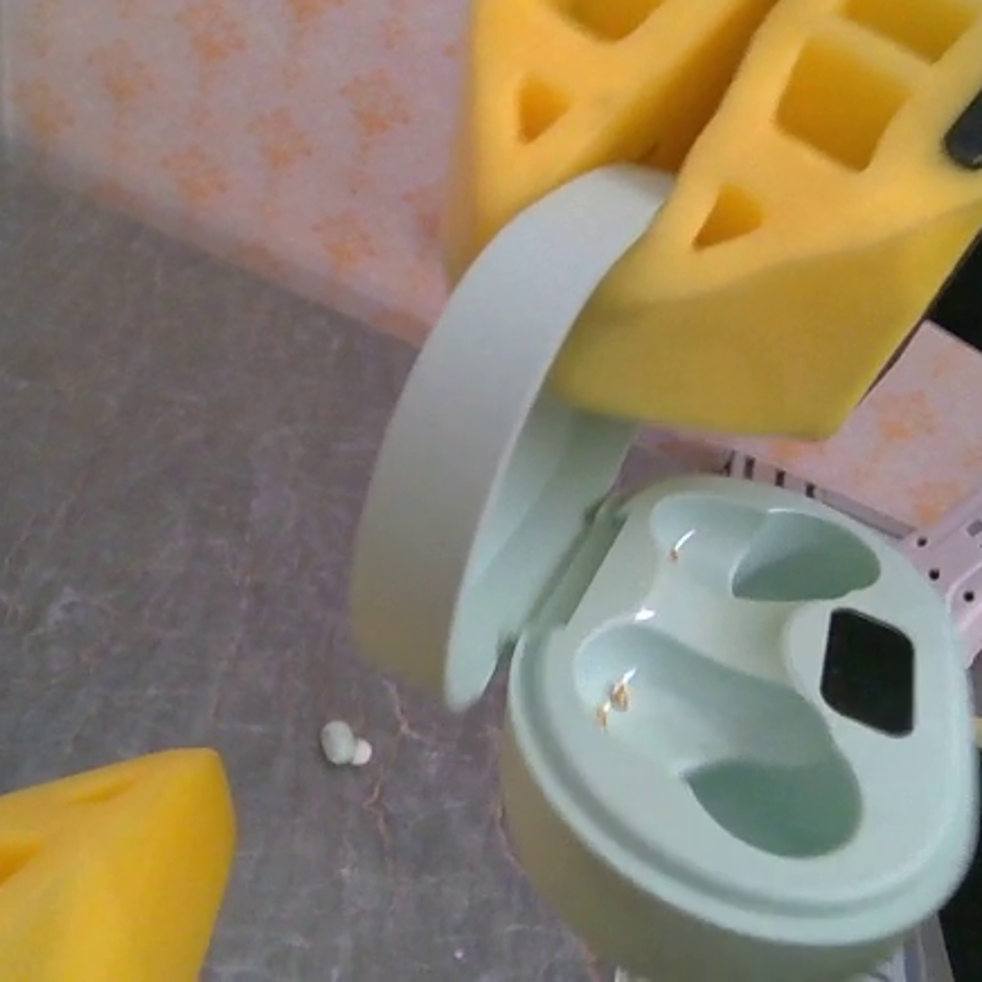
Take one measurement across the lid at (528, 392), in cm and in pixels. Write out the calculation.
Real span ≈ 4.4 cm
Edges: (390, 670), (641, 169)
Span in pixels = sqrt((641 - 390)^2 + (670 - 169)^2) = 560 px
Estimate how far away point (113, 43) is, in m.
0.714
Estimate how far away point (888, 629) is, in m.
0.080
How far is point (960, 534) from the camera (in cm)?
42.1
